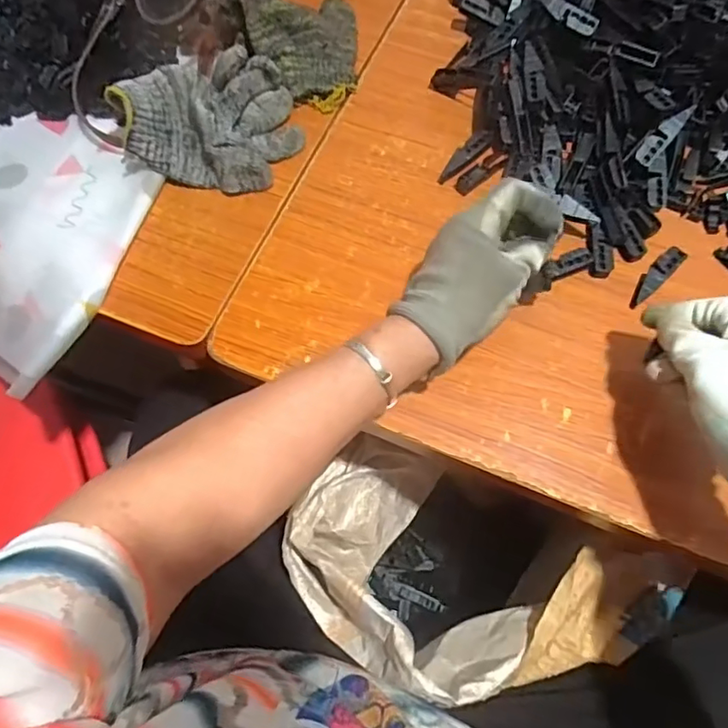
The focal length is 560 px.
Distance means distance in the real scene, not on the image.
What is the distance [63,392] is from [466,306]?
21.93 inches

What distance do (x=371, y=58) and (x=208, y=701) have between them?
0.552 meters

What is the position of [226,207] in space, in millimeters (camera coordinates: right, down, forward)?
(-121, -138, 496)

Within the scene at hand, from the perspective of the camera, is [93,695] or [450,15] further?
[450,15]

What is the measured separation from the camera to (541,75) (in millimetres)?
482

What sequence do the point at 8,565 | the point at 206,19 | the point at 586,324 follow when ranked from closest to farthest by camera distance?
1. the point at 8,565
2. the point at 586,324
3. the point at 206,19

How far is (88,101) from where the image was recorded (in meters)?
0.514

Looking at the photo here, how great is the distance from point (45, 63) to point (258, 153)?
0.230 metres

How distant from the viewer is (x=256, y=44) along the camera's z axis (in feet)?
1.673

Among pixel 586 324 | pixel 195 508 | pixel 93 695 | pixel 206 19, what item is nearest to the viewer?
pixel 93 695

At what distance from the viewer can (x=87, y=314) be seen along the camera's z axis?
0.448m

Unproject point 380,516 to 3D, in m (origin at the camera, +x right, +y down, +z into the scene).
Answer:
(0.017, 0.154, 0.570)

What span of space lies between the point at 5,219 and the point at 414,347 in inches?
14.85

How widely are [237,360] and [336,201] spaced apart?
166 mm

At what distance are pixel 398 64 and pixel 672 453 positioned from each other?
1.417 feet

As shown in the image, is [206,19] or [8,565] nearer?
[8,565]

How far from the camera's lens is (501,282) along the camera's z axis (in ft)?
1.220

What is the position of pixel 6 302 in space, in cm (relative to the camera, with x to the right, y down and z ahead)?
(-29.5, -5.1, 46.5)

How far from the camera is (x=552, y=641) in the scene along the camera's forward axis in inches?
18.17

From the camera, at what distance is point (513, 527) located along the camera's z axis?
728 millimetres

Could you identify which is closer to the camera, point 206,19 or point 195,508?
point 195,508

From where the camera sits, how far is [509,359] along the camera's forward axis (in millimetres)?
436

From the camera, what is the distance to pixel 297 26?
522mm
